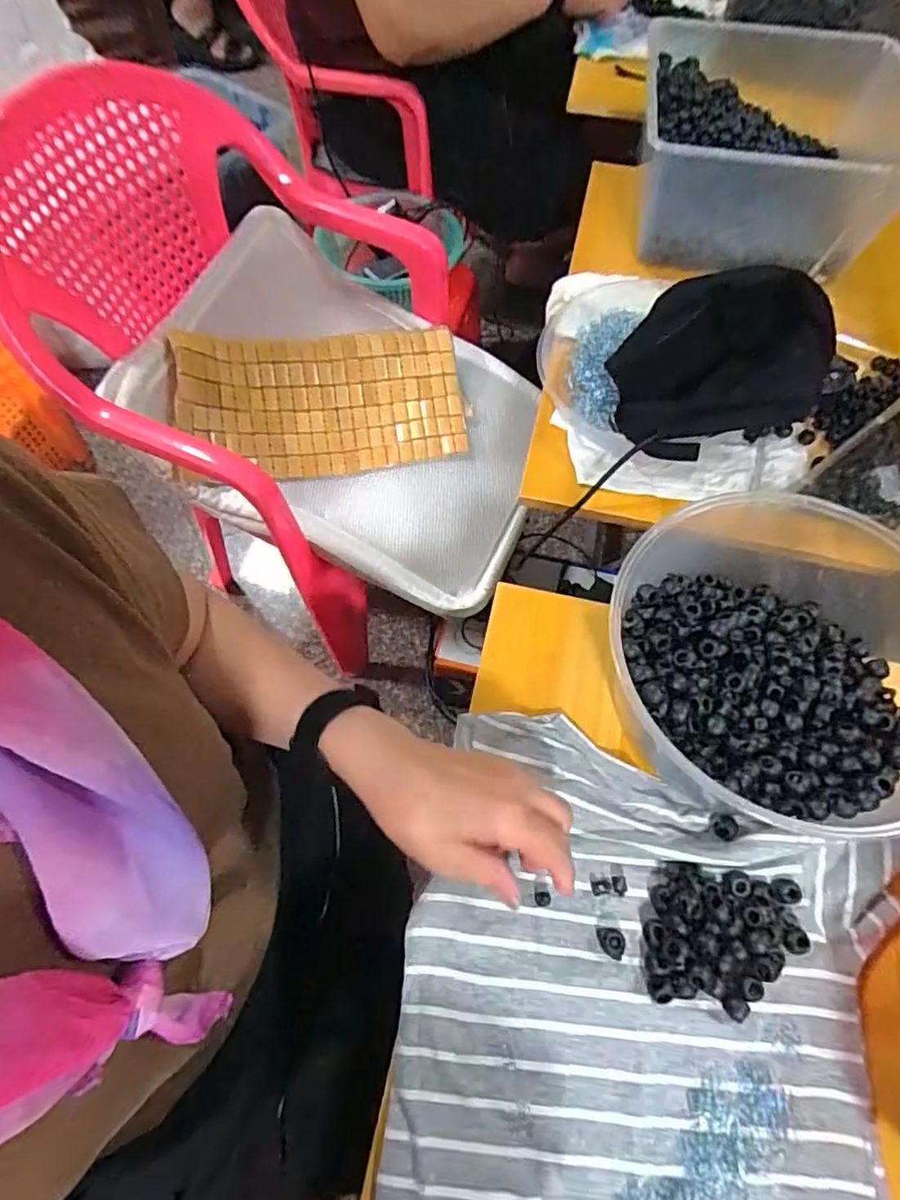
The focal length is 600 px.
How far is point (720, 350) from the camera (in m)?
0.510
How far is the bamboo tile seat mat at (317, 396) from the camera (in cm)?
77.3
